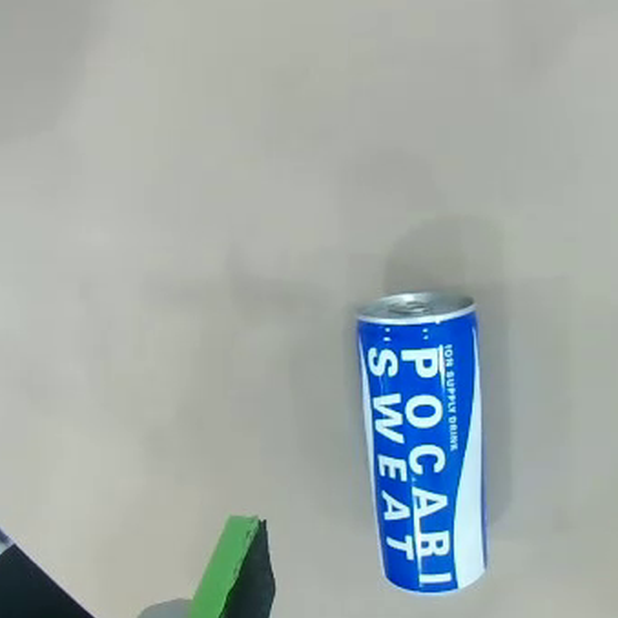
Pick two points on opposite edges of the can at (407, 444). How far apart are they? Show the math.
Actual size ~ 4.8 cm
Edges: (366, 447), (481, 441)
Apparent size = sqrt((481 - 366)**2 + (447 - 441)**2) = 115 px
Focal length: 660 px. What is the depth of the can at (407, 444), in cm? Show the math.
Depth = focal length * actual size / apparent size = 660 * 4.8 / 115 = 27.5 cm
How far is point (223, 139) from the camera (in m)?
0.300
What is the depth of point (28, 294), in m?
0.342
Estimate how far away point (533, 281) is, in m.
0.293
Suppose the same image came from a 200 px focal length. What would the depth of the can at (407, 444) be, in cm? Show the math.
Depth = focal length * actual size / apparent size = 200 * 4.8 / 115 = 8.3 cm
